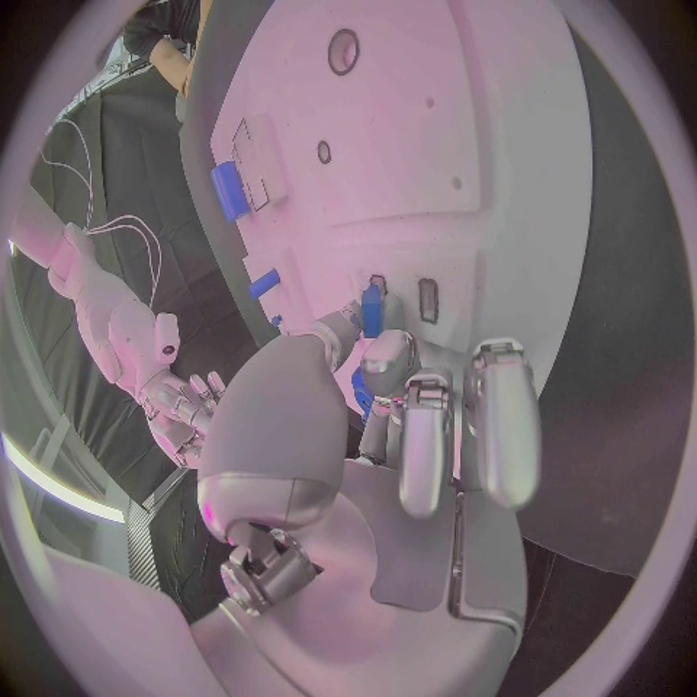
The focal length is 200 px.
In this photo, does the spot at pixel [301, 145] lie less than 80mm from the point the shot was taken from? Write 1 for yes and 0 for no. 0
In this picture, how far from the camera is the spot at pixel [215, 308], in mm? 884mm
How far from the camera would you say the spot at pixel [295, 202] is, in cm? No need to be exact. 16cm
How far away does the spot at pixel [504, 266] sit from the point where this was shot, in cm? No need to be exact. 8cm
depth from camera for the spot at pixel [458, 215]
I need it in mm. 82mm
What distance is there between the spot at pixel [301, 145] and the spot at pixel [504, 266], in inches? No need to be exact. 6in
